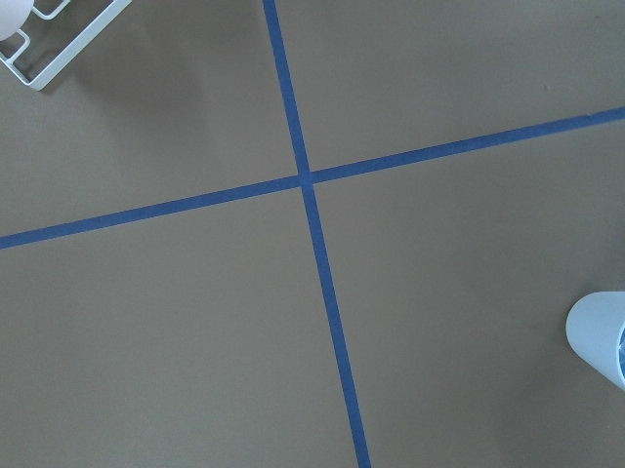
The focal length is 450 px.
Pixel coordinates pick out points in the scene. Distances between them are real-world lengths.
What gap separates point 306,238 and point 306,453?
17.6 cm

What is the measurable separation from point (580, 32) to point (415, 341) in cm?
28.3

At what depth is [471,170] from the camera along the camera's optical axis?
36.7cm

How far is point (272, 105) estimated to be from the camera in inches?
14.65

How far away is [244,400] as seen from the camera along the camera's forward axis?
0.371 metres

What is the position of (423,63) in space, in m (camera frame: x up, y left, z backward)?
(0.140, -0.089, -0.368)

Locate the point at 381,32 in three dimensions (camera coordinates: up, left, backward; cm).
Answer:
(16.6, -5.6, -37.0)

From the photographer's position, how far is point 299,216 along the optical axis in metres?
0.371

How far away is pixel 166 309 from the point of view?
0.374 m

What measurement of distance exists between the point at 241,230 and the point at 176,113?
0.111 m

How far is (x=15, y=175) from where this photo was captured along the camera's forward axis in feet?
1.243

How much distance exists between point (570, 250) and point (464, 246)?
85 mm

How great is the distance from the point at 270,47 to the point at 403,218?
0.584ft

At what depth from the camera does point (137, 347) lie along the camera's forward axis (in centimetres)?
37.5

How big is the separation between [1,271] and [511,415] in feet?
1.430

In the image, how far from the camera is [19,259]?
1.241 ft

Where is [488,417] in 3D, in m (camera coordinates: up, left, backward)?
(-0.146, -0.141, -0.365)

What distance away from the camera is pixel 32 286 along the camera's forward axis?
0.378 meters
